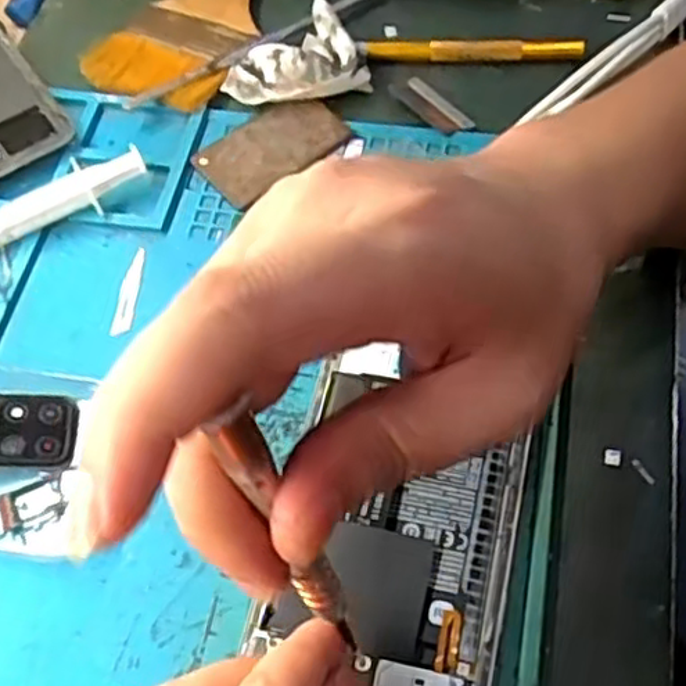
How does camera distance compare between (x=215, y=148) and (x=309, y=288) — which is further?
(x=215, y=148)

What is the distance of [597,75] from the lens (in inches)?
13.67

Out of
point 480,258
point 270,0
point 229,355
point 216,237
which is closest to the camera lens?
point 229,355

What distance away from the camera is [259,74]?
0.38 metres

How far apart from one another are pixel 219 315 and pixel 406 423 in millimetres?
56

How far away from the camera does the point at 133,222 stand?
0.34m

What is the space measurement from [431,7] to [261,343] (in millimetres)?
312

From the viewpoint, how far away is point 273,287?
0.14 m

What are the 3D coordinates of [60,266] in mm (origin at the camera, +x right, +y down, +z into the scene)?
(-112, -30, 337)

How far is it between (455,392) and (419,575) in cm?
9.7

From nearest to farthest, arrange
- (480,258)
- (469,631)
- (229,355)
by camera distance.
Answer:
1. (229,355)
2. (480,258)
3. (469,631)

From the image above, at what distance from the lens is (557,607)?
25.5cm

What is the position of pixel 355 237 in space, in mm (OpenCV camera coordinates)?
(2, -18, 149)

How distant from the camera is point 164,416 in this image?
13.1 cm

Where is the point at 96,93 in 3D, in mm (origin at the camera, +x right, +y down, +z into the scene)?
(-109, -110, 380)

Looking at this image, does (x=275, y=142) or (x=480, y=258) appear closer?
(x=480, y=258)

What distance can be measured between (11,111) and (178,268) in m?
0.11

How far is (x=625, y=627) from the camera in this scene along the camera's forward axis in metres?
0.25

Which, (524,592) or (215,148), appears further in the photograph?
(215,148)

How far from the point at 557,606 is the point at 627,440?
0.06 meters

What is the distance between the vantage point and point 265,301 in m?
0.14

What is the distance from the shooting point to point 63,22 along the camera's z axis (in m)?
0.42

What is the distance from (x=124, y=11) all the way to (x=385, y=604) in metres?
0.31
